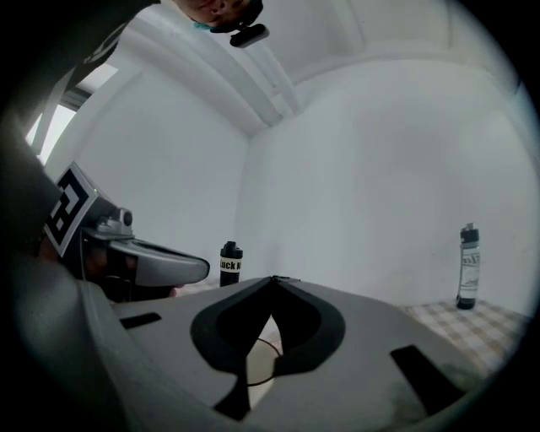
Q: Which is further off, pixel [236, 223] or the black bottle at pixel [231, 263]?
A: That's pixel [236, 223].
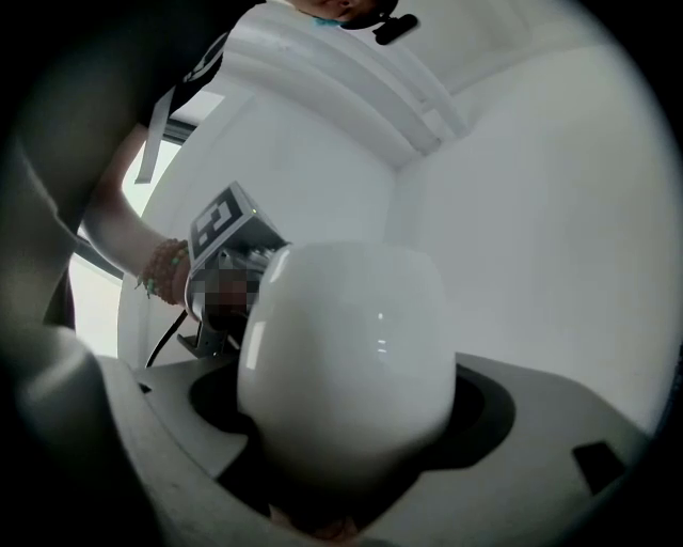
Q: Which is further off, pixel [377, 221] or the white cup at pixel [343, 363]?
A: That's pixel [377, 221].
